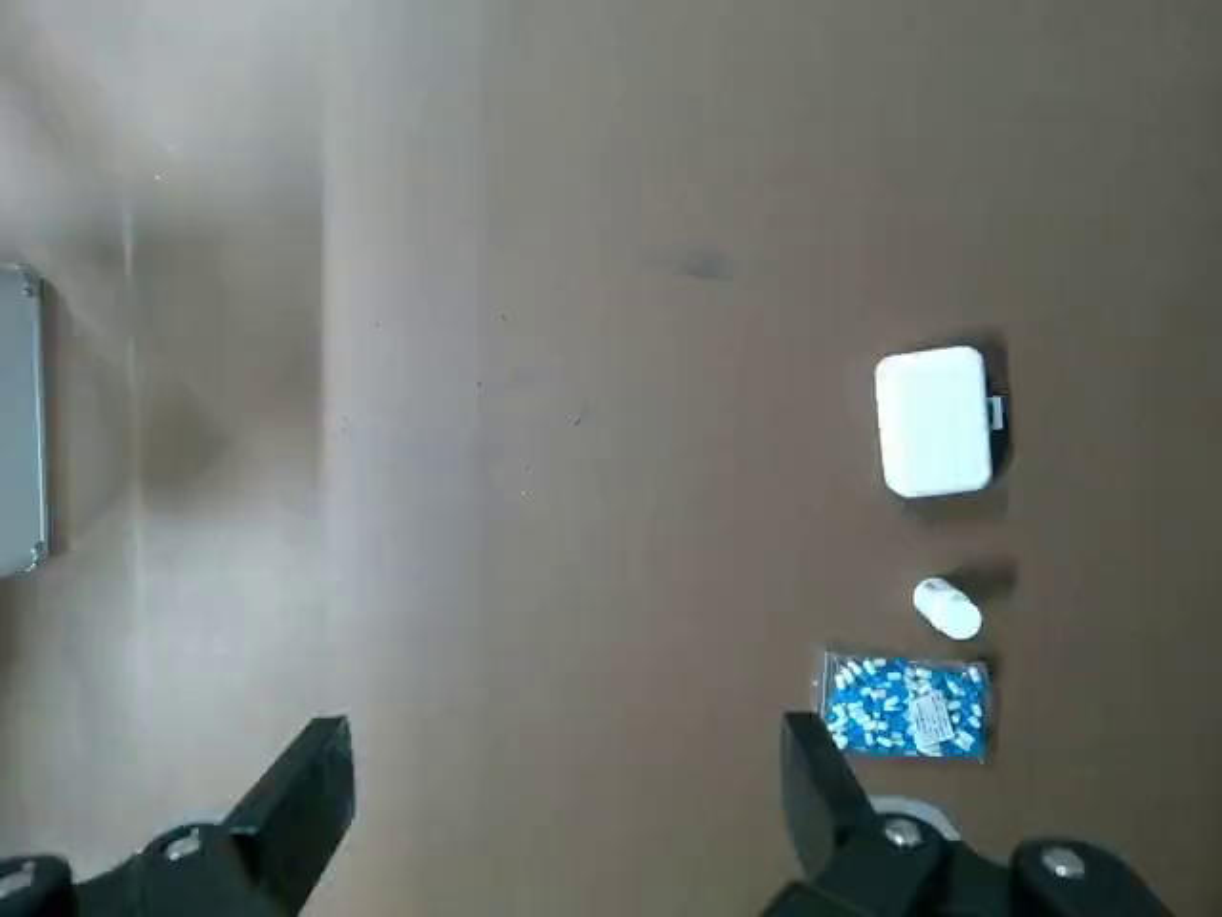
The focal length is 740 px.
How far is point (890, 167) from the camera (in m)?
0.55
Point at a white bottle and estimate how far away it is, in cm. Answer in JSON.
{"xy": [944, 606], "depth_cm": 55.4}
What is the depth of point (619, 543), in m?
0.60
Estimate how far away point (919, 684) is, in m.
0.59
